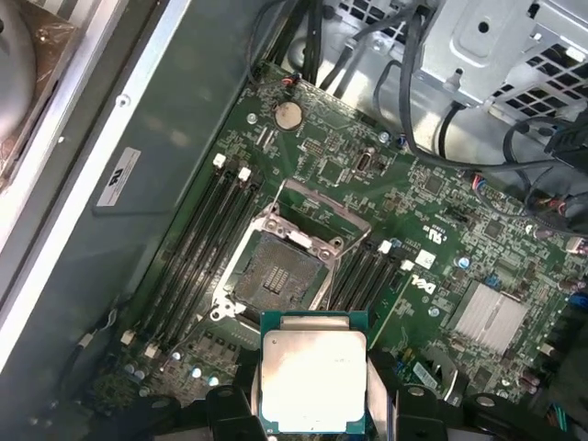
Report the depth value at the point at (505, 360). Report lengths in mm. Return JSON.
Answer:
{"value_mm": 287}
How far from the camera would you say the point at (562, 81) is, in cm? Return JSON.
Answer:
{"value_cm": 22.9}
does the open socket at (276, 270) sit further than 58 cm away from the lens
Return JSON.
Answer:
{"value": false}
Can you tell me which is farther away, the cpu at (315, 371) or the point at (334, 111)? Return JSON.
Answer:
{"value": "point at (334, 111)"}
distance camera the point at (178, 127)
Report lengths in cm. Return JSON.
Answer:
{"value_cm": 20.1}
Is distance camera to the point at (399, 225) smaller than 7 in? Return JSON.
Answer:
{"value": false}
